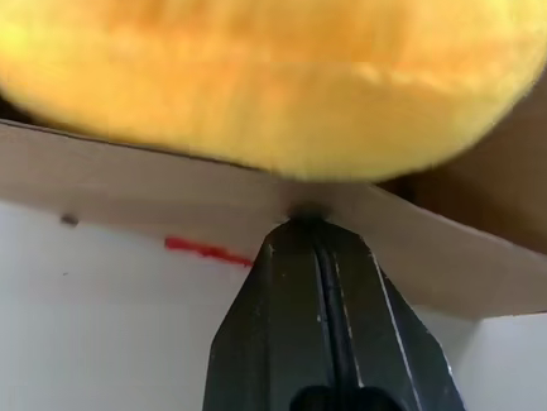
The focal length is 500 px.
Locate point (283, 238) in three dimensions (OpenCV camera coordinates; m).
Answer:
(0.001, 0.005, 0.071)

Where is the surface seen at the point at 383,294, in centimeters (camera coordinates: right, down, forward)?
(1.5, 1.2, 6.8)

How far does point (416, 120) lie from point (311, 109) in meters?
0.014

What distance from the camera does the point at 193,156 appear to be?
71mm

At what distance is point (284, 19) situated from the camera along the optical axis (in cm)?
6.3

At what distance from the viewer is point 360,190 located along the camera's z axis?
71 millimetres

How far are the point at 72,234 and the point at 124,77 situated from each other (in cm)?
9.2

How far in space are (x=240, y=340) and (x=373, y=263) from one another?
0.021m

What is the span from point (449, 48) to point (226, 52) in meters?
0.029

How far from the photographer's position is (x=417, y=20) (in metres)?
0.063

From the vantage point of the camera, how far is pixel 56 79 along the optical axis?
69mm

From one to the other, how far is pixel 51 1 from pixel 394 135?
50mm

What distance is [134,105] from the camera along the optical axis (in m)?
0.068

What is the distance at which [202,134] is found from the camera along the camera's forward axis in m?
0.068

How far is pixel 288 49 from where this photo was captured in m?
0.063

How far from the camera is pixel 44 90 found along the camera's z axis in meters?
0.071

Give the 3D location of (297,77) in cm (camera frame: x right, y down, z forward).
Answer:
(0.3, -1.6, 6.2)
